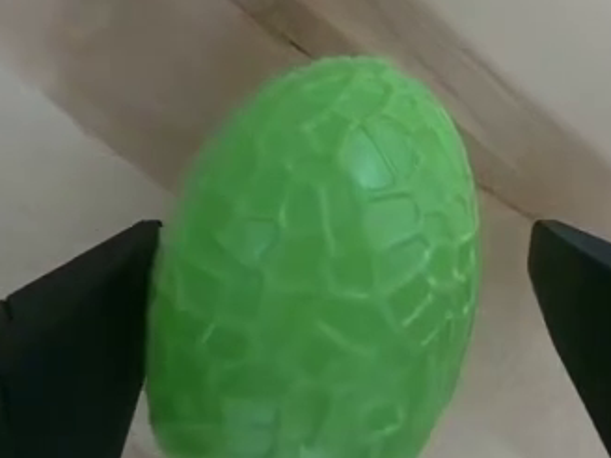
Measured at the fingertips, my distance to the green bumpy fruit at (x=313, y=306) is 3.3cm.
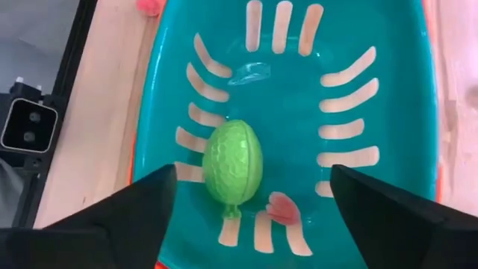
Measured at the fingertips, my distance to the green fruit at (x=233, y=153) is 7.5cm.
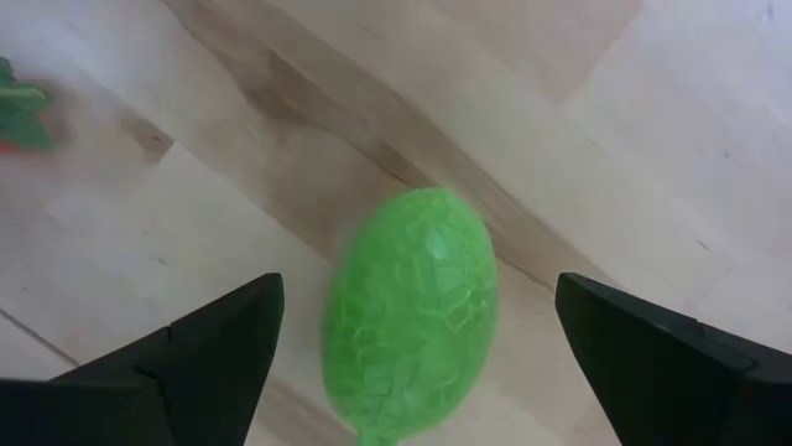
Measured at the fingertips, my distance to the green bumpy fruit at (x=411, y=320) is 1.3cm.
